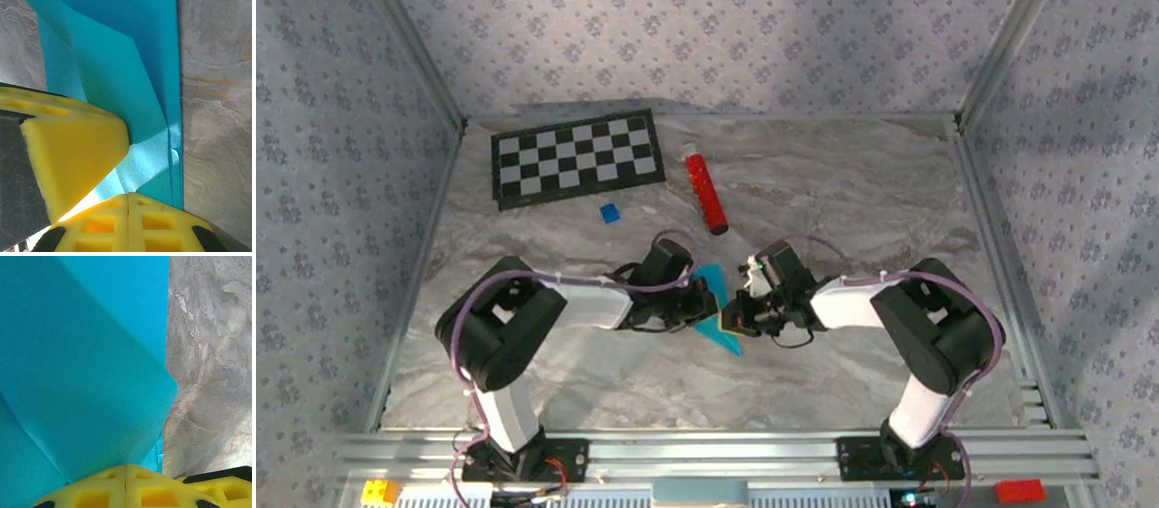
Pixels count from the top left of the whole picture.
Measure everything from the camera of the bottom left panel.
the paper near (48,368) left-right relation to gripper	left
